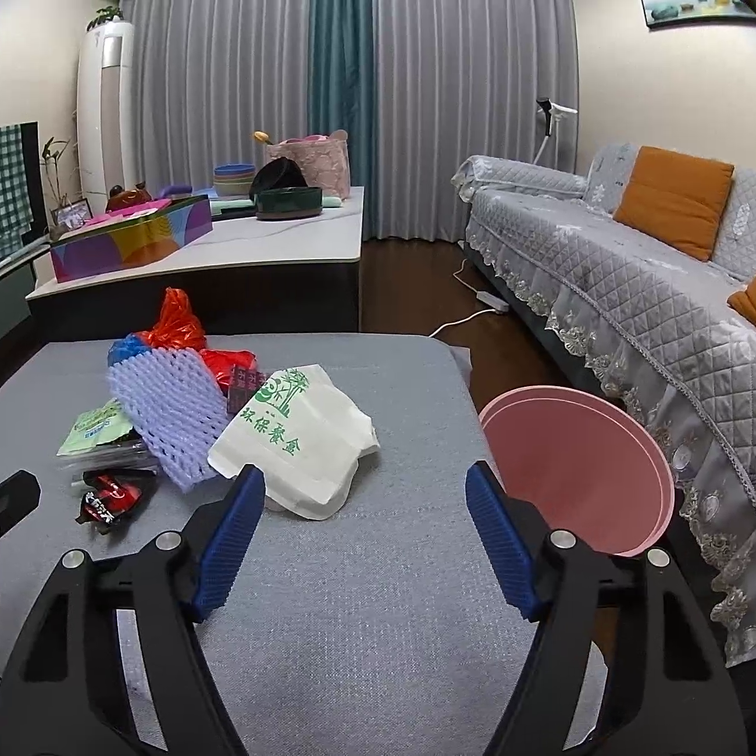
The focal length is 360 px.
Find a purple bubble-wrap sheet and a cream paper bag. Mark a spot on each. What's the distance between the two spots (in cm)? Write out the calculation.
Purple bubble-wrap sheet: pixel (168, 395), depth ~ 26.5 cm
Cream paper bag: pixel (301, 431), depth ~ 24.5 cm
Offset across the image ~ 12.1 cm
Depth offset = 26.5 - 24.5 = 2.0 cm
Distance = sqrt(offset across the image**2 + depth offset**2) = sqrt(12.1**2 + 2.0**2) = 12.3 cm
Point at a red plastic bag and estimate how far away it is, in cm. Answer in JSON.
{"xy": [178, 329], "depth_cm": 36.5}
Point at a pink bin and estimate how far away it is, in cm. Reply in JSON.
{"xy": [569, 452], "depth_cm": 43.4}
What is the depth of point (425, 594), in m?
0.188
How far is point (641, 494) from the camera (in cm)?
31.8
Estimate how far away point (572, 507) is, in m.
0.451
